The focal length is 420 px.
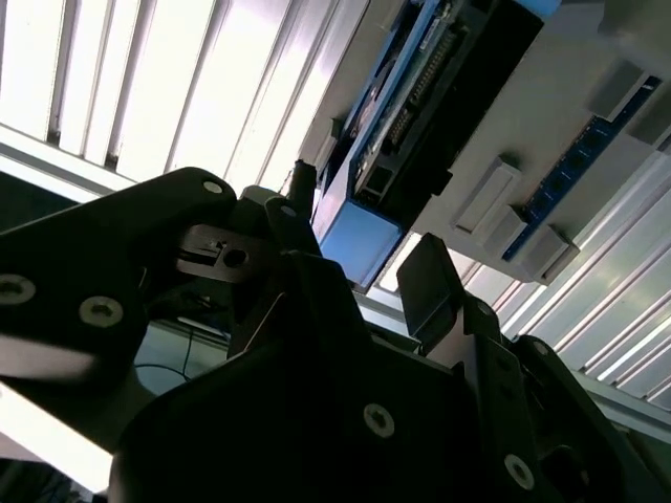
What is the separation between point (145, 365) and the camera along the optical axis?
138.1 cm

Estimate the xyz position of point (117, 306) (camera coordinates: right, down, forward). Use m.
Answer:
(-0.036, 0.010, 0.068)

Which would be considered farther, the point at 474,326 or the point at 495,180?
the point at 495,180

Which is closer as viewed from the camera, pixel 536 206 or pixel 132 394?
pixel 132 394

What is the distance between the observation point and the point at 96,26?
0.813ft

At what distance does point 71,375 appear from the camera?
6.2 centimetres

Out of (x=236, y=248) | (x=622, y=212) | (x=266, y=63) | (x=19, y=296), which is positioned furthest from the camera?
(x=622, y=212)

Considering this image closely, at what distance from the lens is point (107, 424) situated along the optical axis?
0.204 ft

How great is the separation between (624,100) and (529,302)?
6.67 inches

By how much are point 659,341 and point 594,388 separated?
0.072m

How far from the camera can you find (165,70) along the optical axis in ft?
0.853

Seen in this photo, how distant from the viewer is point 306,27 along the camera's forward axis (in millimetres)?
245

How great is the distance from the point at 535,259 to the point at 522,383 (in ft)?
0.771

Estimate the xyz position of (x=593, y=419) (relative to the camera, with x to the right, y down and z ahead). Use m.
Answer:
(0.060, 0.040, 0.095)

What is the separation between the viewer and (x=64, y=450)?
0.062 metres

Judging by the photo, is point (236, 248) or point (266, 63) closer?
point (236, 248)

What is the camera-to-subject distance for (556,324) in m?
0.355

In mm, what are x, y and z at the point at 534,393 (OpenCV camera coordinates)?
(51, 37, 106)

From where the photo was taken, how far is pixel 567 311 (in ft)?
1.137

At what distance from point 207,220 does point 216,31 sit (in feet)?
0.639

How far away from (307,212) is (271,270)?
0.028m

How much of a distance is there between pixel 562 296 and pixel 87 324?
14.05 inches

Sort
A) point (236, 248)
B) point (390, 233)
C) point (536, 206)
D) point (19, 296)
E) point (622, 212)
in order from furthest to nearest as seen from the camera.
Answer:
point (622, 212) > point (536, 206) > point (390, 233) > point (236, 248) > point (19, 296)
